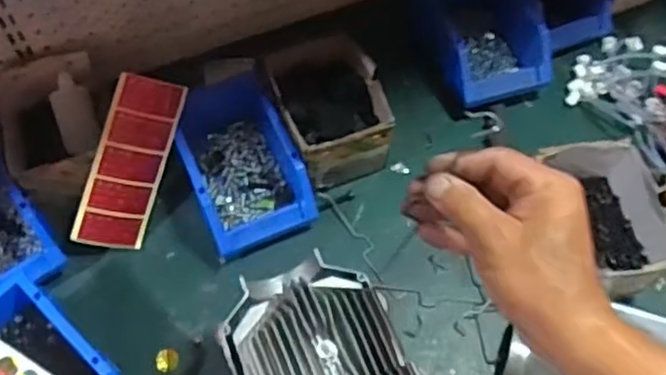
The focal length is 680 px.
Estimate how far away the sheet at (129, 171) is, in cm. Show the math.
Opposite edges: (154, 79), (103, 247)
Real span ≈ 18.4 cm
Span in pixels = √((154 − 103)² + (247 − 79)²) = 176 px
Distance from the camera = focal length × real span ÷ span in pixels = 680 × 18.4 ÷ 176 = 71.1 cm
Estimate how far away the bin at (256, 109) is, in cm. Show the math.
Opposite edges: (214, 83), (273, 240)
Real span ≈ 18.9 cm
Span in pixels = √((273 − 214)² + (240 − 83)²) = 168 px
Distance from the camera = focal length × real span ÷ span in pixels = 680 × 18.9 ÷ 168 = 76.5 cm
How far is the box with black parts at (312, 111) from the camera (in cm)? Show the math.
Opposite edges: (311, 40), (360, 177)
Real span ≈ 16.6 cm
Span in pixels = √((360 − 311)² + (177 − 40)²) = 145 px
Distance from the camera = focal length × real span ÷ span in pixels = 680 × 16.6 ÷ 145 = 77.8 cm
